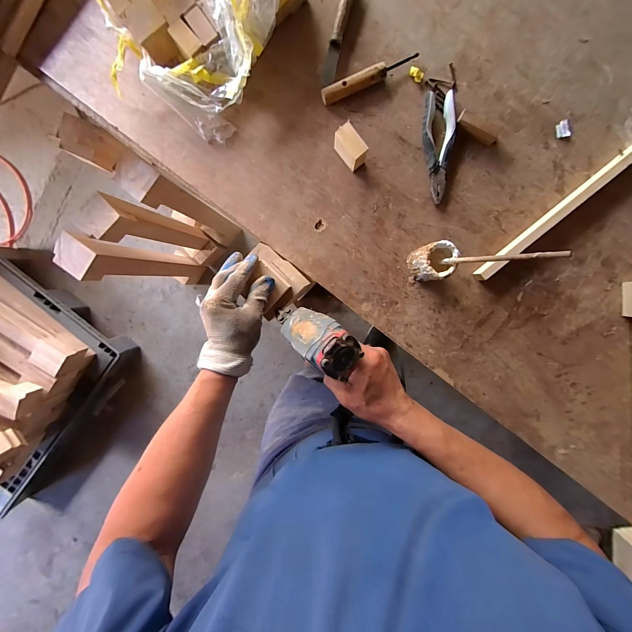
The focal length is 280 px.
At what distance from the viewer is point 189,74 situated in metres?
0.508

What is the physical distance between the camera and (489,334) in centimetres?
58.1

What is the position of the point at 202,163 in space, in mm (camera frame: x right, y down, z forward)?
(-227, -305, 561)

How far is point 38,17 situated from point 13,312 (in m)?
1.105

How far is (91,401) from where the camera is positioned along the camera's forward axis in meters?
1.373

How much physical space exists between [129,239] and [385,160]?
1.254m

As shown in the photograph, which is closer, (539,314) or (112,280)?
(539,314)

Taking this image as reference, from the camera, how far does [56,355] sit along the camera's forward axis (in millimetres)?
1077

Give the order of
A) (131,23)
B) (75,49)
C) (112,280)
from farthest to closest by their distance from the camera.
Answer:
(112,280) → (75,49) → (131,23)

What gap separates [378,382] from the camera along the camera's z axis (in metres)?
0.353

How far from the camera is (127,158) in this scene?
65.3cm

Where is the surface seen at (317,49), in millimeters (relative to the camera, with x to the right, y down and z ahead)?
(3, -505, 530)

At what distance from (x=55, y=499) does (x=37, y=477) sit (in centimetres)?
19.4

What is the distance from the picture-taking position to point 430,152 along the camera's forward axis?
53.3 cm

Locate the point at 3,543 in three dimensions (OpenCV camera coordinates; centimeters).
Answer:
(-177.1, 128.8, 158.8)

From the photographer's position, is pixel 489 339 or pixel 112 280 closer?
pixel 489 339

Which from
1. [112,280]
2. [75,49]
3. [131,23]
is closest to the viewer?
[131,23]

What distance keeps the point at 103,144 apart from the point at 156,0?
325mm

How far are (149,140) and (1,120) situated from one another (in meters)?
1.339

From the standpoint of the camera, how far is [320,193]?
1.854 ft

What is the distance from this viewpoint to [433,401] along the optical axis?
1276mm

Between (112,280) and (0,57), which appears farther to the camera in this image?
(112,280)

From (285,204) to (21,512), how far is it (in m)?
2.265
